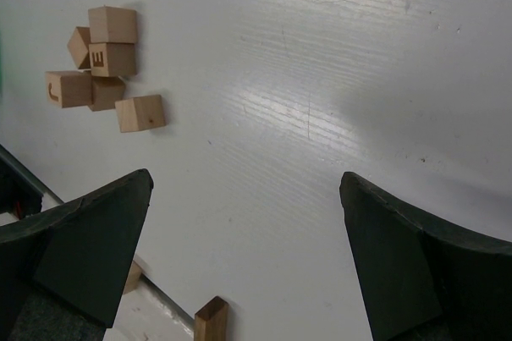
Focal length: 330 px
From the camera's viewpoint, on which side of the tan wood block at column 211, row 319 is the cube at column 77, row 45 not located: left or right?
Right
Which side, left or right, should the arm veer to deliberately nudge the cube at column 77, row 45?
Left
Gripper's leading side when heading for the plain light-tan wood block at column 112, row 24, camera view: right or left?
Left
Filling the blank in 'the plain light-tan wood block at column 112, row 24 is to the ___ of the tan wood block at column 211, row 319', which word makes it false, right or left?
Right
